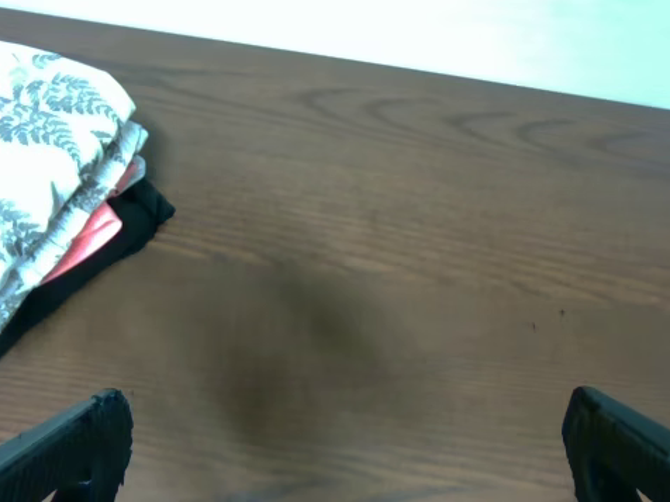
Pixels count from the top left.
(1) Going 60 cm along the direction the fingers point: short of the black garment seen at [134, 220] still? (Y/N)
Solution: N
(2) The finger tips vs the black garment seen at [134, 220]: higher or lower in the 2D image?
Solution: In the 2D image, the finger tips appear lower than the black garment seen at [134, 220].
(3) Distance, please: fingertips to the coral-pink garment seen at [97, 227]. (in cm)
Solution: 32.7 cm.
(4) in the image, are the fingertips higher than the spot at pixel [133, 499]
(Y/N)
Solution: Y.
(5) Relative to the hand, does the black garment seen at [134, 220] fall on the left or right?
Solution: Easy: left.
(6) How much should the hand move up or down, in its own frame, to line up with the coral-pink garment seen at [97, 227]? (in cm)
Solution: Move 6.9 cm down.
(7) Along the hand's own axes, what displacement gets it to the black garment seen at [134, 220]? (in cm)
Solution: Move the gripper 17.7 cm left, 7.8 cm down and 29.3 cm forward.
